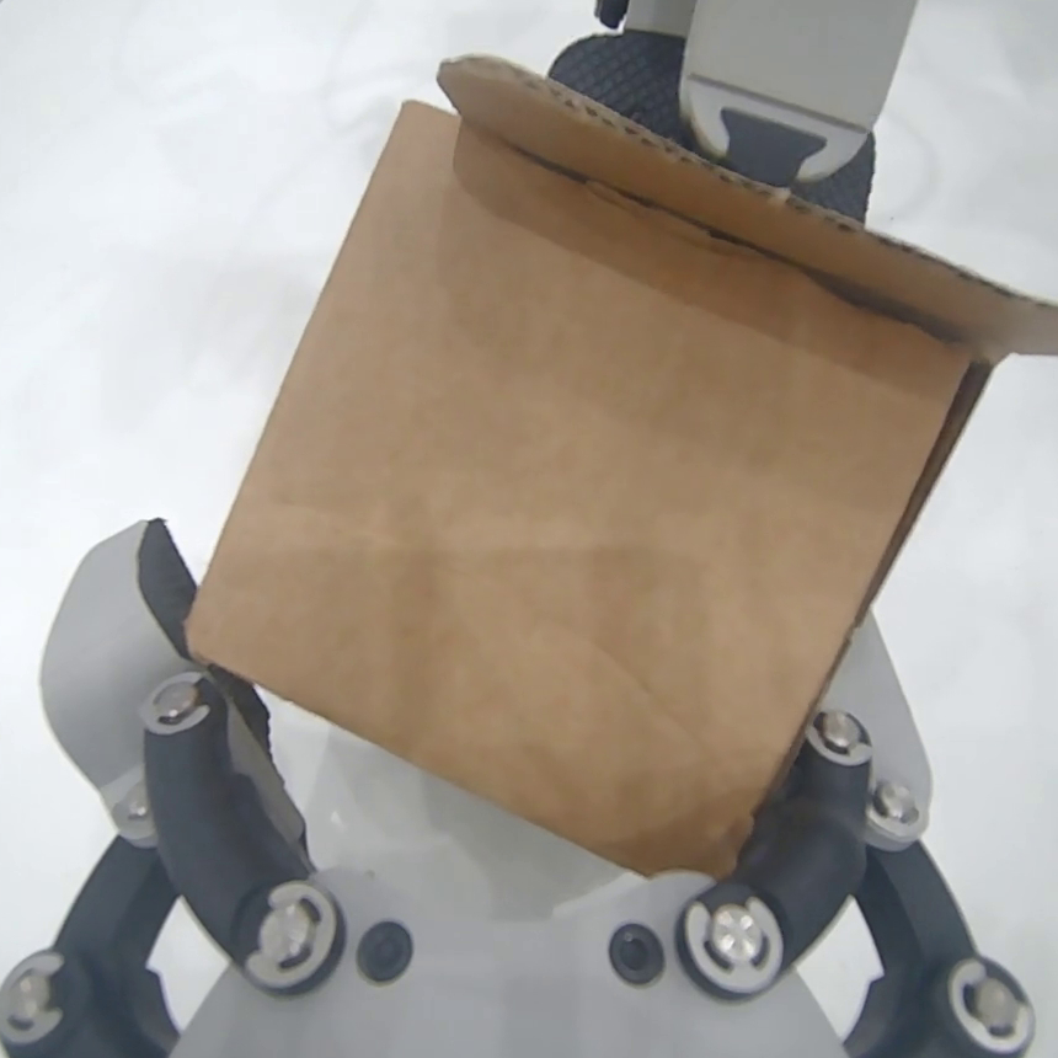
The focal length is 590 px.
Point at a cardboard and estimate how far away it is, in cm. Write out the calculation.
Position in the image: (609, 431)
Opposite edges: (300, 348), (870, 597)
Span in pixels = √((870 - 300)² + (597 - 348)²) = 622 px
Actual span ≈ 8.2 cm
Depth = focal length · actual span / span in pixels = 590 · 8.2 / 622 = 7.8 cm
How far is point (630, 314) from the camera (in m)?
0.075
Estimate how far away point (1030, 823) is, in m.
0.146
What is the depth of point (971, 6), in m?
0.254
